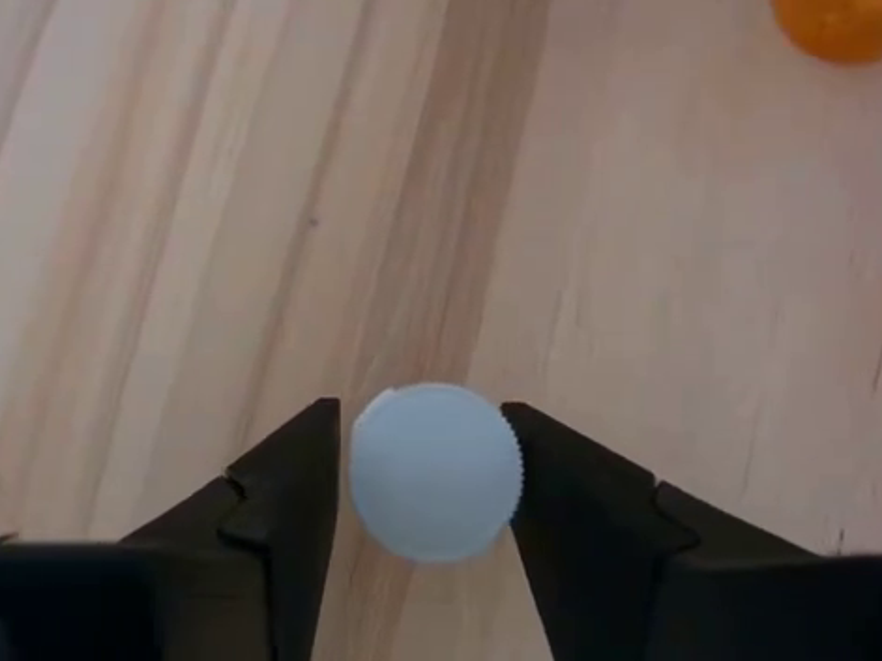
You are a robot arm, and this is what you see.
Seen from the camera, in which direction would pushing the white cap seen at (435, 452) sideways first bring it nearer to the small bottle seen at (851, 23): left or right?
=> Right.
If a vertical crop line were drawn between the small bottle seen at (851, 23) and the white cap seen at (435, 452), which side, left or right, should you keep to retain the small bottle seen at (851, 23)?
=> Right.
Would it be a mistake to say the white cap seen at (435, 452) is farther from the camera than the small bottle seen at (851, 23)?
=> Yes.
